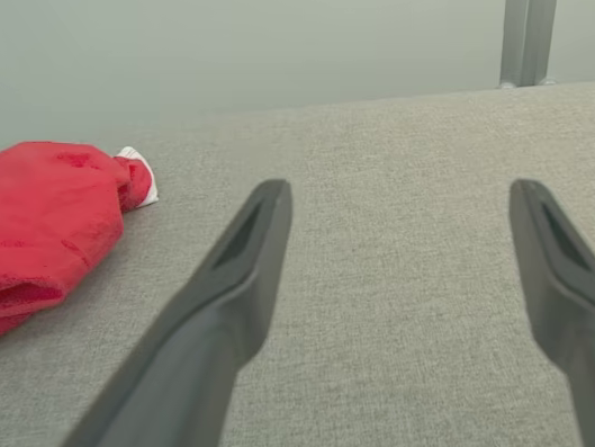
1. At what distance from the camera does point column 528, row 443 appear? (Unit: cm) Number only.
21.2
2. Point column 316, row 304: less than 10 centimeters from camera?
No.
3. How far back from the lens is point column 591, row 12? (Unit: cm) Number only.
70.6
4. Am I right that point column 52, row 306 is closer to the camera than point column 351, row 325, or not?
No.
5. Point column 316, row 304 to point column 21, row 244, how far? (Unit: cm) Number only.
14.0
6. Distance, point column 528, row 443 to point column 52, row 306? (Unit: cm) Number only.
23.9
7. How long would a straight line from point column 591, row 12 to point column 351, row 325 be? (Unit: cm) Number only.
68.0
